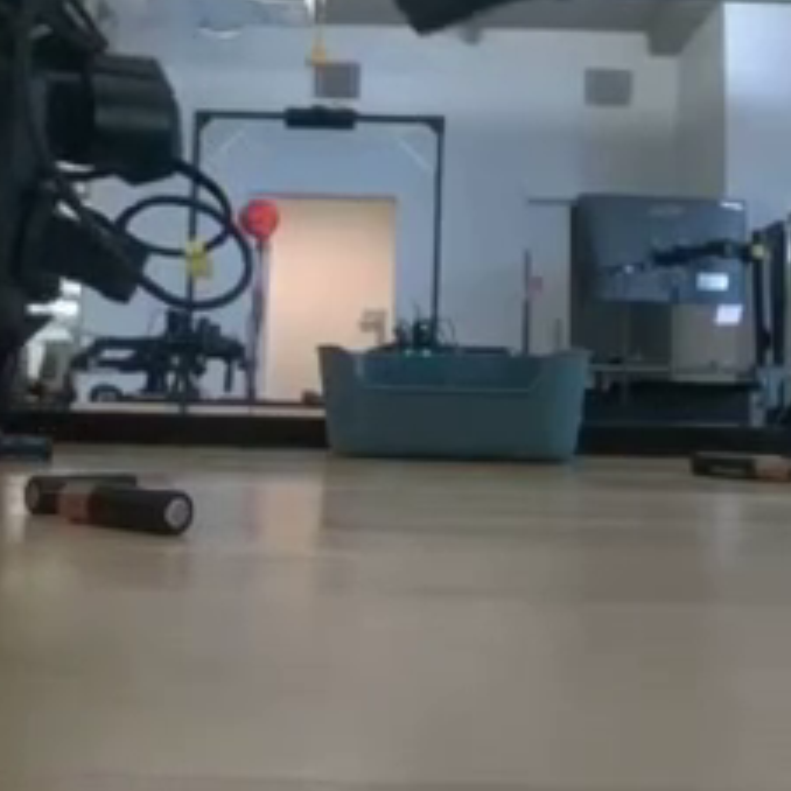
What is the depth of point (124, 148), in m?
0.658
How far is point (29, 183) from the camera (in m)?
0.612
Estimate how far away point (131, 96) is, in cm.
65.8
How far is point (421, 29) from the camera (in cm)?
62.0
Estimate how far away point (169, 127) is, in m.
0.675
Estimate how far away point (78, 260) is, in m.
0.616
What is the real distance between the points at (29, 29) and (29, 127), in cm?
5.4
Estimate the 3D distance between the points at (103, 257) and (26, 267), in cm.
4.0
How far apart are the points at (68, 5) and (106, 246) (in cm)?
13.2
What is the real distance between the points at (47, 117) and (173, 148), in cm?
8.5
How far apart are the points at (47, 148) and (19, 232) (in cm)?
4.9
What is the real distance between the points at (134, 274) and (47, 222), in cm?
5.3
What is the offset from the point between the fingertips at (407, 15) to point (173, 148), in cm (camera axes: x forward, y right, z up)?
7.8, -14.1, -6.2
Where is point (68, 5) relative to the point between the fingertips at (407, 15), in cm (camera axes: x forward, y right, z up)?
1.2, -18.3, 0.8
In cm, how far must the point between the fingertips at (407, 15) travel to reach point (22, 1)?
20.2
